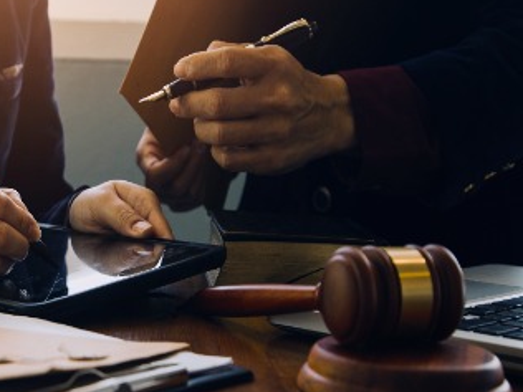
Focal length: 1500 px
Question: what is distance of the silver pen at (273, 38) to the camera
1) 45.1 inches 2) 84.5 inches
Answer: 1

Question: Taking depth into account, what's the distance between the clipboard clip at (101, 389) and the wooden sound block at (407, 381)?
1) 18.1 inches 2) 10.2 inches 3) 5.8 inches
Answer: 3

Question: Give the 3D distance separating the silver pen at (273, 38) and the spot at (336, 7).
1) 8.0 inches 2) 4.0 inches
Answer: 1

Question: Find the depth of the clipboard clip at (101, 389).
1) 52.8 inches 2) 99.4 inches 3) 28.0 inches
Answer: 3

